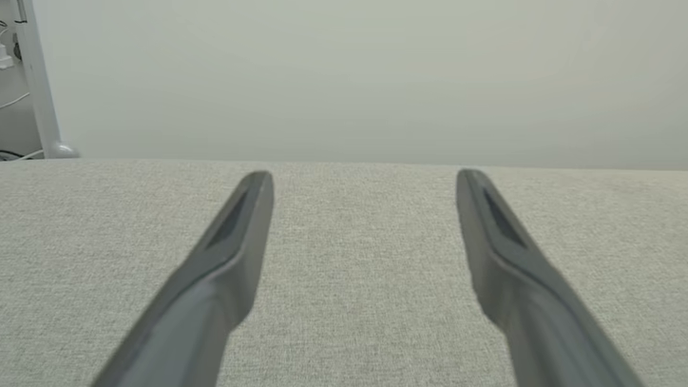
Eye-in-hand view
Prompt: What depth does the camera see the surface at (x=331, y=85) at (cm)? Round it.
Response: about 66 centimetres

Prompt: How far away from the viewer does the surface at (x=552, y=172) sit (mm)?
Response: about 497 millimetres

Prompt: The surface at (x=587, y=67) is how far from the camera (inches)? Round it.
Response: about 26 inches

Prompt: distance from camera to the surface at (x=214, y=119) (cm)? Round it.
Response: about 68 centimetres

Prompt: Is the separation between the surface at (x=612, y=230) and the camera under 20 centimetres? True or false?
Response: false

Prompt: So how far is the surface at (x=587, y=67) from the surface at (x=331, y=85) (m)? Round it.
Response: about 0.38 metres

